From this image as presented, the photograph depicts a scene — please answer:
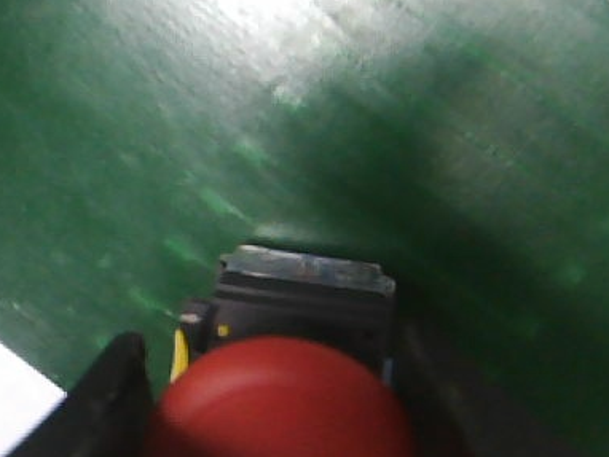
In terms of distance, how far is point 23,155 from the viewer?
0.168 m

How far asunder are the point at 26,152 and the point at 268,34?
0.193 feet

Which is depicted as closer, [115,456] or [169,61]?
[115,456]

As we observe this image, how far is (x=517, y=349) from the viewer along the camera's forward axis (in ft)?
0.569

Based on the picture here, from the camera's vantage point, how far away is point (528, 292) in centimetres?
17.1

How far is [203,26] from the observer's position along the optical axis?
16.3 cm

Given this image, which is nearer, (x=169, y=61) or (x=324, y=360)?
(x=324, y=360)

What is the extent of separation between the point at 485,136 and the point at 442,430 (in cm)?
8.6

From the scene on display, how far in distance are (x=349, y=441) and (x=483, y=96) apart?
3.59 inches

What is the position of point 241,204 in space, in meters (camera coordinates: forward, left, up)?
(0.170, 0.014, 0.005)

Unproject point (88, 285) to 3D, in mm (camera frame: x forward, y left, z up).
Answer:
(177, 49, -13)

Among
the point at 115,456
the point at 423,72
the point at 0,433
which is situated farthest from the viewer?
the point at 0,433

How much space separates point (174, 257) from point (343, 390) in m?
0.085

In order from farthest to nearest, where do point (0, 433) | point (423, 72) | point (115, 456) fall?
point (0, 433)
point (423, 72)
point (115, 456)

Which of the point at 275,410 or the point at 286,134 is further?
the point at 286,134

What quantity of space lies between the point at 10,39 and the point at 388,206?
0.289ft

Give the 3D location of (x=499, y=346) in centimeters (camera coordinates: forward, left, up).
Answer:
(17.4, -4.2, -2.5)

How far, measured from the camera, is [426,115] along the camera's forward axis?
0.164m

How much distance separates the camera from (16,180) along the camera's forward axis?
0.170 m

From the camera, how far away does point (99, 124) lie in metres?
0.167

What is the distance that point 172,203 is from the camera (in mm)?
171

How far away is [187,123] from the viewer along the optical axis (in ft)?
0.547
